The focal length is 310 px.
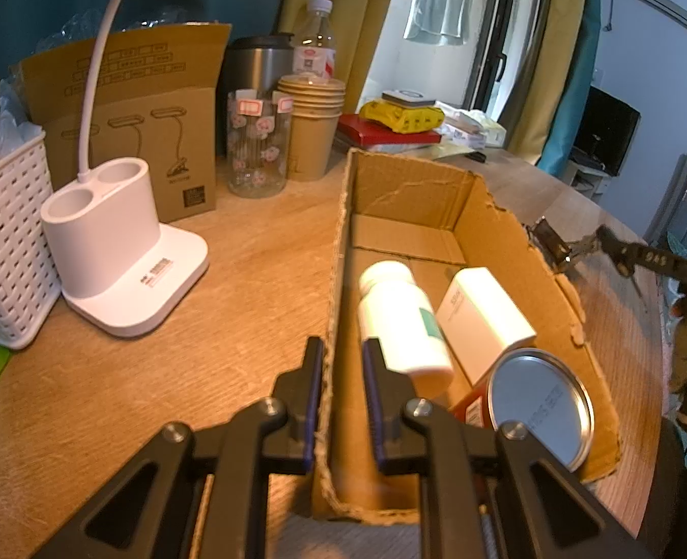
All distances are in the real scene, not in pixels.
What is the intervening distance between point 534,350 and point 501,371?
0.020 meters

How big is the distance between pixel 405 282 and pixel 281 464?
122 millimetres

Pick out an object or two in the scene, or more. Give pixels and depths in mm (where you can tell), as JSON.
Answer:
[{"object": "white carton", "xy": [487, 320], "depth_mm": 153}, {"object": "white bottle", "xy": [401, 318], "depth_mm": 147}, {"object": "tin", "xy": [541, 407], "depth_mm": 96}, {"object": "cardboard box", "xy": [337, 267]}, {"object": "tabletop", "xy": [251, 267], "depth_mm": 226}]

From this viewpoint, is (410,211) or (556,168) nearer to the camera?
(410,211)

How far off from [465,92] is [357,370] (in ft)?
4.155

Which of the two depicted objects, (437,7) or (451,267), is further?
(437,7)

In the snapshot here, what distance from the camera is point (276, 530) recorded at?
10.4cm

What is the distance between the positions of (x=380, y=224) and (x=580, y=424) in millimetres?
234

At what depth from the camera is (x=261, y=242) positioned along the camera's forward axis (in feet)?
0.823

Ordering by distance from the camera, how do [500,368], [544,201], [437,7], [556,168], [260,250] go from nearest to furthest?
[500,368] < [260,250] < [544,201] < [556,168] < [437,7]

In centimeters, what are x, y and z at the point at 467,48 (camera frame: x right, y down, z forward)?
(71.9, -130.4, 131.6)

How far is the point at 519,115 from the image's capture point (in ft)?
3.133

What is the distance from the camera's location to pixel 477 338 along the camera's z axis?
0.160 metres

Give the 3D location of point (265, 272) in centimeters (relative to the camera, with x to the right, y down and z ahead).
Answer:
(-5.7, -0.5, 22.6)

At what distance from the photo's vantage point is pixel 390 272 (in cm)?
17.7

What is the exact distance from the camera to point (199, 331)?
175mm

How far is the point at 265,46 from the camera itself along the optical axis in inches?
10.46

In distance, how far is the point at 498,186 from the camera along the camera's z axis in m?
0.442
